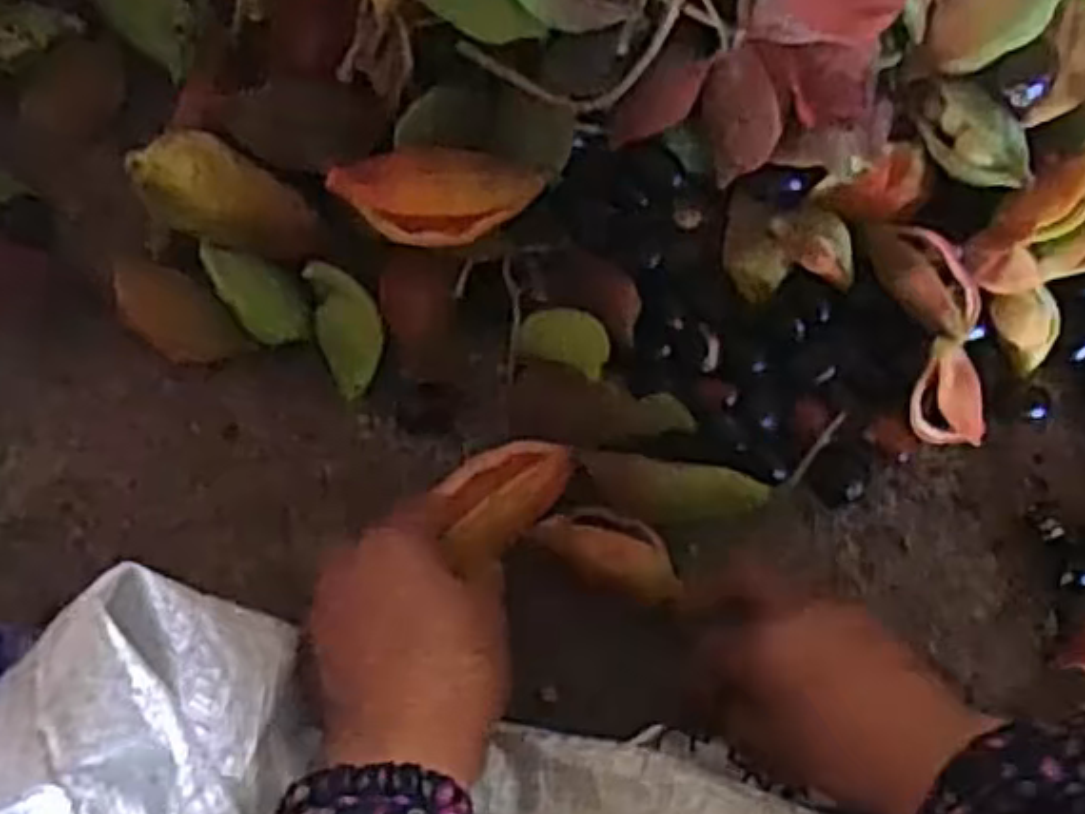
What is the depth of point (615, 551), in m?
0.486
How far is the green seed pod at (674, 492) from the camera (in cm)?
49.1
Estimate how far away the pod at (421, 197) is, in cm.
45.4
